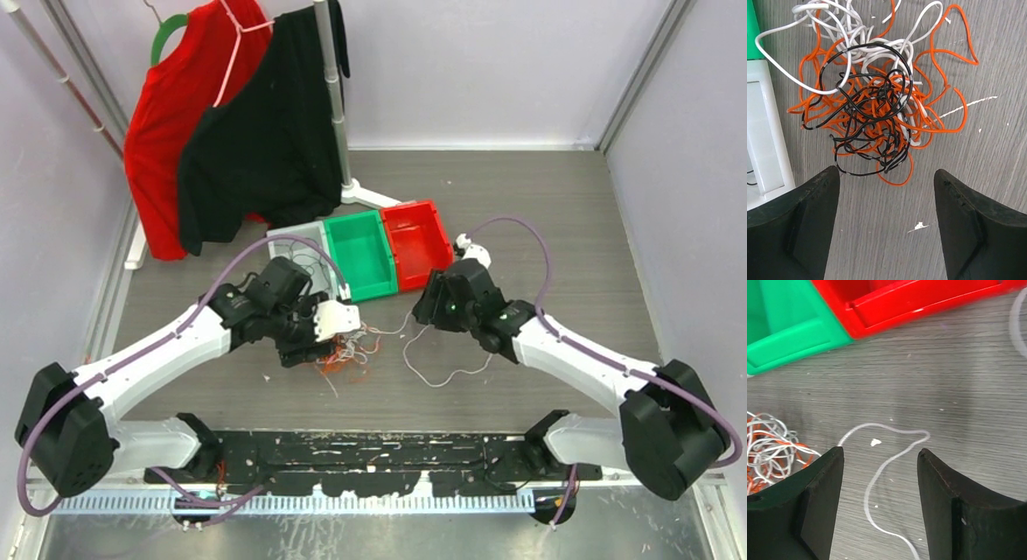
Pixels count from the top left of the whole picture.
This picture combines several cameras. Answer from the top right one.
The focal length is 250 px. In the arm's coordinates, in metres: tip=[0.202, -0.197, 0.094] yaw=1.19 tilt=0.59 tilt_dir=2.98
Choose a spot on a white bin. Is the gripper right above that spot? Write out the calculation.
White bin: at (759, 116)
Spot straight below the gripper: (900, 135)
Gap right in the image ≈ -0.107 m
Gap up in the image ≈ 0.022 m
Image right, in the arm's axes = (cos(yaw), sin(yaw)) = (cos(1.19), sin(1.19)) = (0.372, 0.928)
Image up, in the arm's axes = (-sin(yaw), cos(yaw)) = (-0.928, 0.372)
Move = gap right · image right + gap up · image up = -0.107 · (0.372, 0.928) + 0.022 · (-0.928, 0.372) = (-0.060, -0.091) m
Target = tip + move = (0.202, -0.197) + (-0.060, -0.091) = (0.142, -0.288) m
Distance to move = √((-0.060)² + (-0.091)²) = 0.109 m
Lined up (within 0.02 m)? 0.109 ≥ 0.02, so no
